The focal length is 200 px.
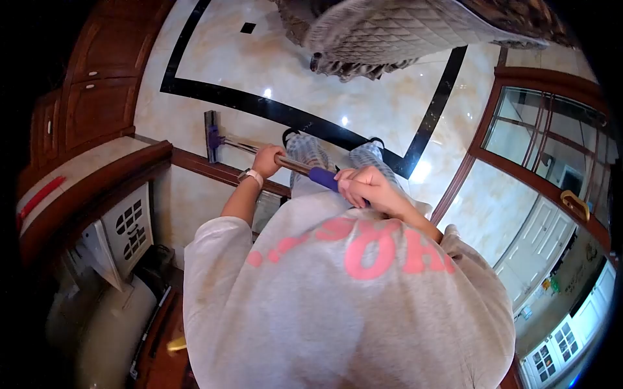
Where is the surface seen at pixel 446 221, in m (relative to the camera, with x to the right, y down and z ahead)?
(1.357, 0.155, 1.837)

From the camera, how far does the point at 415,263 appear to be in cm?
19.3

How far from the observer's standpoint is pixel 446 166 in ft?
4.244

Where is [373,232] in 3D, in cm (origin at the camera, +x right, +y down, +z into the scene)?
(6.3, 3.0, 23.0)

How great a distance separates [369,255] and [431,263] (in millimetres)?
75

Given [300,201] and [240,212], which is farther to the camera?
[240,212]

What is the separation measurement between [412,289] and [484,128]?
162.8 cm

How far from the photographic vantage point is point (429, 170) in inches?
50.79

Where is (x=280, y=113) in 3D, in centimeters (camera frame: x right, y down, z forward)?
(-24.7, -57.7, 110.3)

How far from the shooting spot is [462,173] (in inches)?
51.00

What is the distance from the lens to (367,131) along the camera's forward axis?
1141 mm

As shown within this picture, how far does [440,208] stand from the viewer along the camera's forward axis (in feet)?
4.695

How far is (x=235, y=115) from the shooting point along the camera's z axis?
3.508 feet

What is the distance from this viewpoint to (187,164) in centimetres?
115.8

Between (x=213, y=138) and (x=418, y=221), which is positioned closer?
(x=418, y=221)

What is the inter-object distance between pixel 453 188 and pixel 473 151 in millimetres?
358

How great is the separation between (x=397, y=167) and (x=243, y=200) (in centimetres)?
115.6

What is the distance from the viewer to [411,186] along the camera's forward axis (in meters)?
1.390

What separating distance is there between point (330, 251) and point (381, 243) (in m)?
0.060

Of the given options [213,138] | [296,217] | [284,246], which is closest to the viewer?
[284,246]

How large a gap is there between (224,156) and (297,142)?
0.503m

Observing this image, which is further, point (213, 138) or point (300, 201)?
point (213, 138)

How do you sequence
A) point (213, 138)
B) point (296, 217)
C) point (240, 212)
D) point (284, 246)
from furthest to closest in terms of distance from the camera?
1. point (213, 138)
2. point (240, 212)
3. point (296, 217)
4. point (284, 246)
